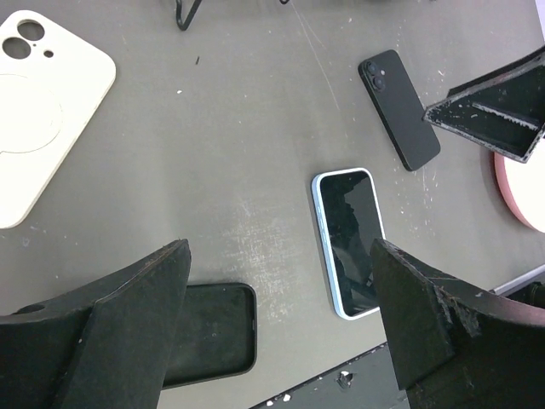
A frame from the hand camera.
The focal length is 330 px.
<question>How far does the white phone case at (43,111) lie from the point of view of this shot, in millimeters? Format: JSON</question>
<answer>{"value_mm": 236}</answer>
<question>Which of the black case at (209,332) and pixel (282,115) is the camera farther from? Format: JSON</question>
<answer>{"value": "pixel (282,115)"}</answer>
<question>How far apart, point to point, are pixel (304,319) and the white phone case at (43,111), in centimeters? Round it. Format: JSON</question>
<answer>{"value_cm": 28}</answer>
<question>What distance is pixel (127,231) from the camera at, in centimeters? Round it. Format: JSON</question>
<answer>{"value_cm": 26}</answer>
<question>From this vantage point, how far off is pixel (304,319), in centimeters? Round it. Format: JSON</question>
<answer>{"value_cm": 32}</answer>
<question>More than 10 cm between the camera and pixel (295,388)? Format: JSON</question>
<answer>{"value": true}</answer>
